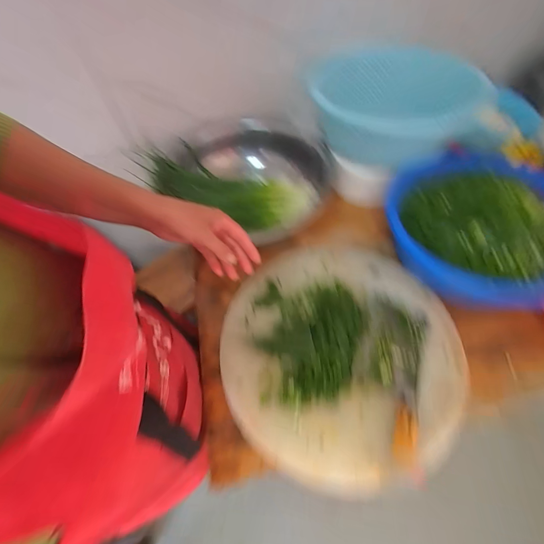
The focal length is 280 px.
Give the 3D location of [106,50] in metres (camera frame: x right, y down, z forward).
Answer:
(-0.365, -0.487, 0.622)

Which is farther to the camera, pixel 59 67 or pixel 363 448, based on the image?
pixel 59 67

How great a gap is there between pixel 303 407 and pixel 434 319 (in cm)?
28.7

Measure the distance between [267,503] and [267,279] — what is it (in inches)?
42.31

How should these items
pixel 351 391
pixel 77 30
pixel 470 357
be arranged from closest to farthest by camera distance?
pixel 351 391, pixel 470 357, pixel 77 30

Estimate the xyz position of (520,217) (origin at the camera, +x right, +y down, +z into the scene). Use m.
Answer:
(0.421, -0.093, 0.480)

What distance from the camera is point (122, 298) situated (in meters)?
0.177

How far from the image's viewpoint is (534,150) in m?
0.598

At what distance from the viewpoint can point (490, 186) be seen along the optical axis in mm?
511

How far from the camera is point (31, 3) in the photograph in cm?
52.3

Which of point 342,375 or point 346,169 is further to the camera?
point 346,169

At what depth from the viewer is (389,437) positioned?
405 millimetres

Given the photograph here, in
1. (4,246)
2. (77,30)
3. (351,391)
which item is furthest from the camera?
(77,30)

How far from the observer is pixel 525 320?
19.53 inches

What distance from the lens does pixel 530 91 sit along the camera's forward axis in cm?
83.5

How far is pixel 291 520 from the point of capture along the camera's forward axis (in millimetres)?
1086

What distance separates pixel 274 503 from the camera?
1.136 metres

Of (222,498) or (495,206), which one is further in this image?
(222,498)

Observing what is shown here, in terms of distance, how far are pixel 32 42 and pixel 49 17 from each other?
0.088 m

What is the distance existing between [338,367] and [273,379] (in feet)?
0.364

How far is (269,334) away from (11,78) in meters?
0.824

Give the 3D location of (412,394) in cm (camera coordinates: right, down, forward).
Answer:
(21.3, 18.7, 42.9)

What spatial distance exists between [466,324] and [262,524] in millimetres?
1112
